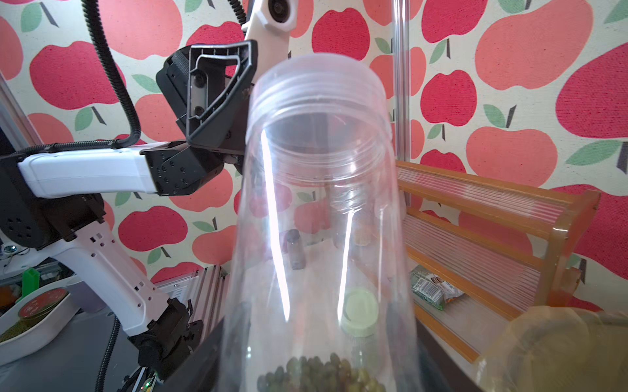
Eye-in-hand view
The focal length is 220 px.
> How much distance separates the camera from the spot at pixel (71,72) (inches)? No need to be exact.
21 inches, roughly.
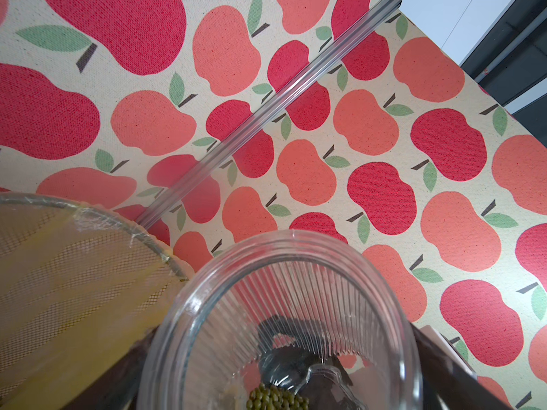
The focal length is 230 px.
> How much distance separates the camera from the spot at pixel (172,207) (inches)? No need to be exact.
29 inches, roughly.
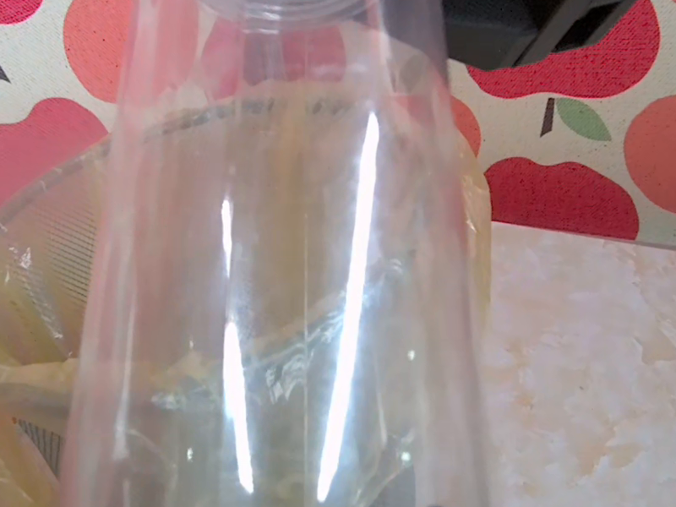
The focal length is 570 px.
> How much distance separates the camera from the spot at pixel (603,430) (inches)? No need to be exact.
18 inches, roughly.
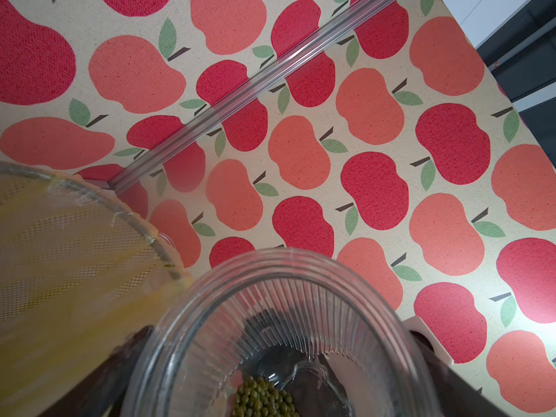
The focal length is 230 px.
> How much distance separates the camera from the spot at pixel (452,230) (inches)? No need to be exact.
22 inches, roughly.
